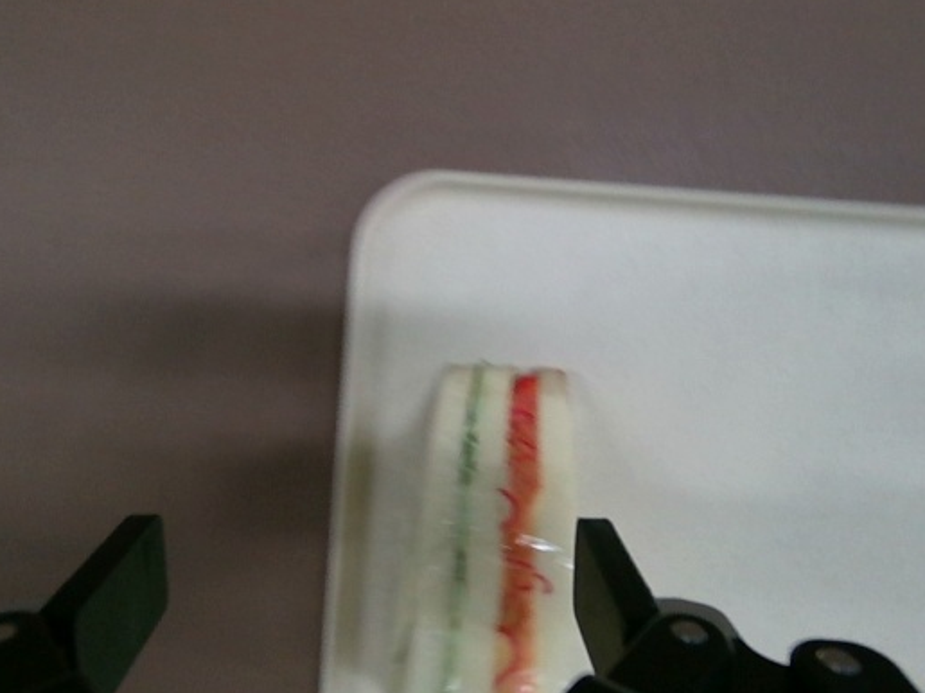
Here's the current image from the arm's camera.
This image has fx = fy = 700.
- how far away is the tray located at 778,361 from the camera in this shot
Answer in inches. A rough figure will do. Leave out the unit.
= 11
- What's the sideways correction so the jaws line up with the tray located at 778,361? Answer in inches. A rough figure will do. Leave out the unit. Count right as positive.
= 6
